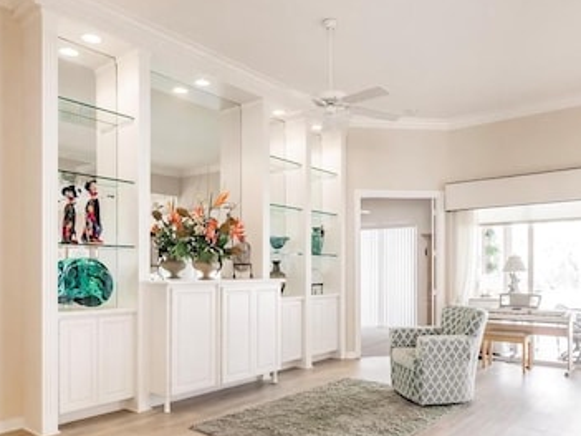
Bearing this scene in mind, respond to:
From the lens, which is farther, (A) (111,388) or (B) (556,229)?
(B) (556,229)

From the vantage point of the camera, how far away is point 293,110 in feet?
20.4

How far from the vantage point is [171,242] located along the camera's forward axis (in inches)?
181

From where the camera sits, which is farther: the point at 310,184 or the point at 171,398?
the point at 310,184

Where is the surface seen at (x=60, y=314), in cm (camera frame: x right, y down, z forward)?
(-181, 76, 376)

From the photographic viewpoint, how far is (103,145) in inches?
177

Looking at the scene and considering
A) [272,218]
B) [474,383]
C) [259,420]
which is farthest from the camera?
[272,218]

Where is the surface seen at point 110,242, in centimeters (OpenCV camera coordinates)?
(-162, 23, 434)

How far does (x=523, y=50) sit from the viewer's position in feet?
16.5

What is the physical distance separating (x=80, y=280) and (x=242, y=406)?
183 cm

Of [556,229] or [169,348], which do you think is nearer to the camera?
[169,348]

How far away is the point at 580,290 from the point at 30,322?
20.8 feet

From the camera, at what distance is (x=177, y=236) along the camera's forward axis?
459 centimetres

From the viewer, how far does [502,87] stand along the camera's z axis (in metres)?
5.99

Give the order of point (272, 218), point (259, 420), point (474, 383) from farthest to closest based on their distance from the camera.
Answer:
point (272, 218)
point (474, 383)
point (259, 420)

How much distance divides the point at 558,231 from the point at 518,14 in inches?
132

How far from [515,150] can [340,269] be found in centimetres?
282

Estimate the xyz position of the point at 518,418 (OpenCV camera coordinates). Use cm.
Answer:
(197, 174, 411)

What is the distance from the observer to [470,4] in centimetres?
417

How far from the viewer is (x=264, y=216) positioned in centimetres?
558

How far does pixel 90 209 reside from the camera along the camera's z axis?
4214 mm

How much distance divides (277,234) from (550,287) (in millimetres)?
3743

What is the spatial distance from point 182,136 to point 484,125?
4154 millimetres
